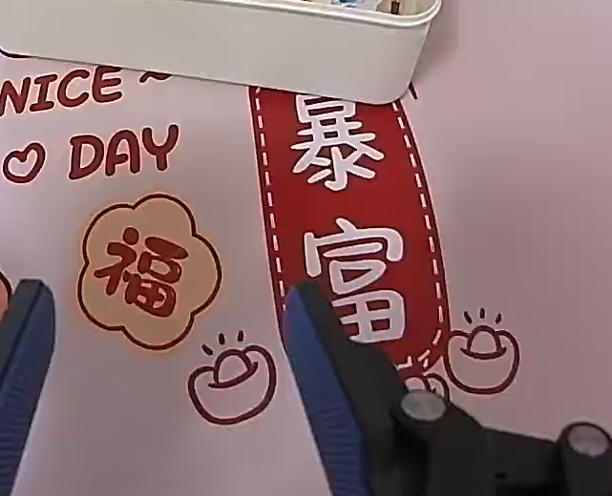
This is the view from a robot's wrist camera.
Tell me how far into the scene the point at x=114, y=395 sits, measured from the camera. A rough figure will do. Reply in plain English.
The camera sees the point at x=114, y=395 at a depth of 29 centimetres.
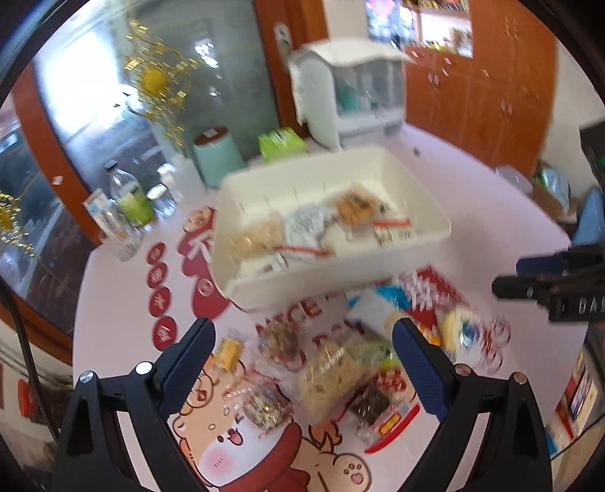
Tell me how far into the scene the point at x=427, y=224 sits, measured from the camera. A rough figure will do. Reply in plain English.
The camera sees the point at x=427, y=224 at a depth of 31 centimetres.
